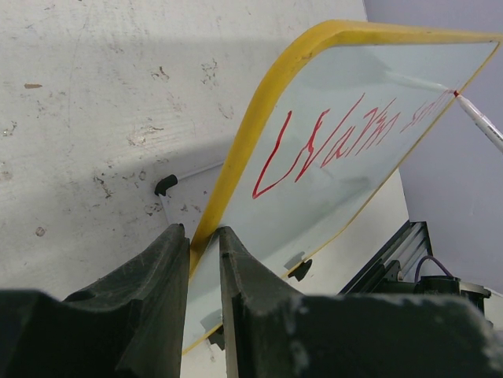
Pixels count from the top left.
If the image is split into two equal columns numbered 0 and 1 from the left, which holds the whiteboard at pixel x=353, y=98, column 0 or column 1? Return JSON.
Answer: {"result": "column 1"}
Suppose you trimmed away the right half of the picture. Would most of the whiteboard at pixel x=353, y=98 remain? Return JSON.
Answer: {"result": "no"}
